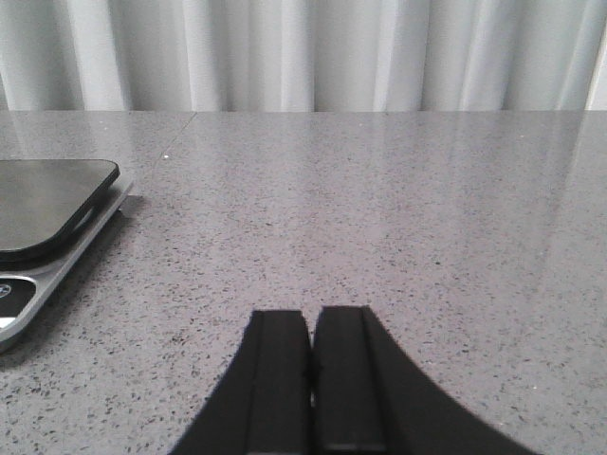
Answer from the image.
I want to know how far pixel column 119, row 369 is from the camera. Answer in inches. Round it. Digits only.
9
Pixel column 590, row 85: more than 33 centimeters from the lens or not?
Yes.
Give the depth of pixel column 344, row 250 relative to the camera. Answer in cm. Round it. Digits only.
32
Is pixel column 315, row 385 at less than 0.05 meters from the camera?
No.
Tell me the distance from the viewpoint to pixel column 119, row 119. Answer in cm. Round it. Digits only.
64
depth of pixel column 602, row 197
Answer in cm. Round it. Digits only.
40
